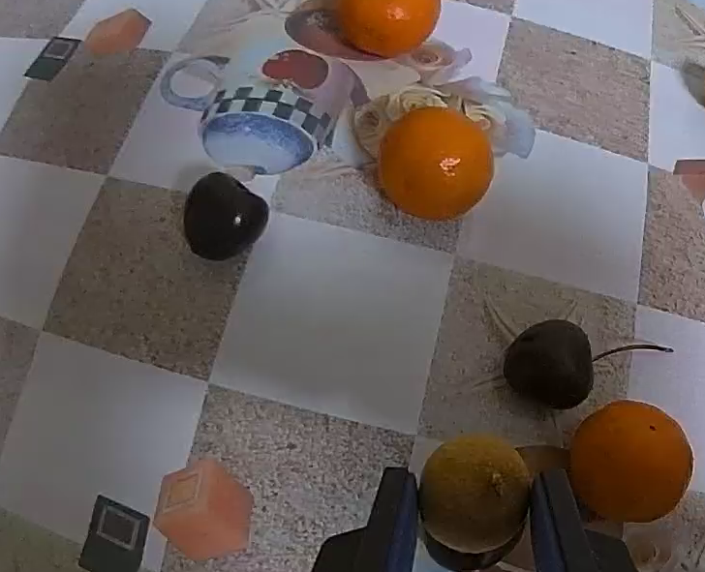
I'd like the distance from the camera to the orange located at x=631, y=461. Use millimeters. about 145 mm
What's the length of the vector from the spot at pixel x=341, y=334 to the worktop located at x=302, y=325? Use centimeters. about 1.3 cm
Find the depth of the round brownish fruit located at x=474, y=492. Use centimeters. about 11.7 cm
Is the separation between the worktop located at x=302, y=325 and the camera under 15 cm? nope
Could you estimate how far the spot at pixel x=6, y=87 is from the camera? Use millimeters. about 231 mm
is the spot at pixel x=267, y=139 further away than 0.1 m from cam yep
